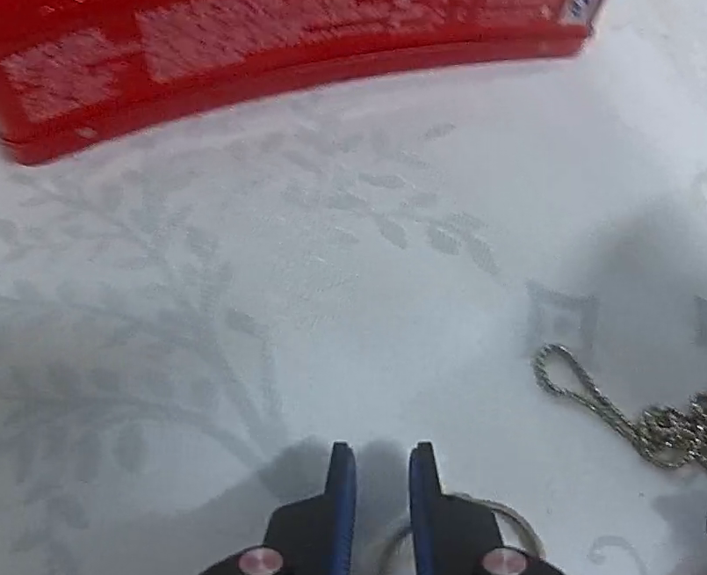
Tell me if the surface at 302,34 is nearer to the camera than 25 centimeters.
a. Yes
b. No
a
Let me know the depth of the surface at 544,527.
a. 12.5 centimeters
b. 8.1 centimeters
a
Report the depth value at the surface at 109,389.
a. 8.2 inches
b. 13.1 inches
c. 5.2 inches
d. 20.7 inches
c
